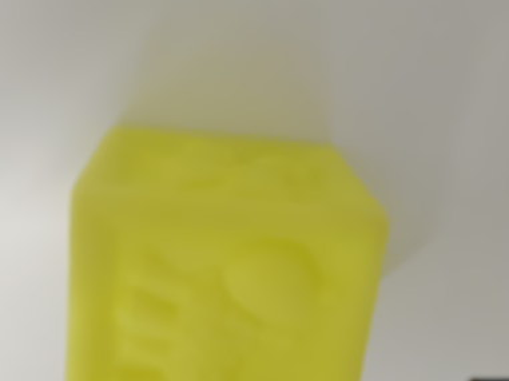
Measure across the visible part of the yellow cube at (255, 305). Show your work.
Physical size ≈ 5.0 cm
Opposite edges: (71, 292), (370, 314)
Apparent size = sqrt((370 - 71)^2 + (314 - 292)^2) = 300 px
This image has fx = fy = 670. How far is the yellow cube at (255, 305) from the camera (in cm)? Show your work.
Depth = focal length * physical size / apparent size = 670 * 5.0 / 300 = 11.2 cm
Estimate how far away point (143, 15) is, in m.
0.150
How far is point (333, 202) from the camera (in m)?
0.115
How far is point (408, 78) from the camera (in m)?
0.156
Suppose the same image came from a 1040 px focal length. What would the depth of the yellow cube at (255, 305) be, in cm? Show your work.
Depth = focal length * physical size / apparent size = 1040 * 5.0 / 300 = 17.3 cm
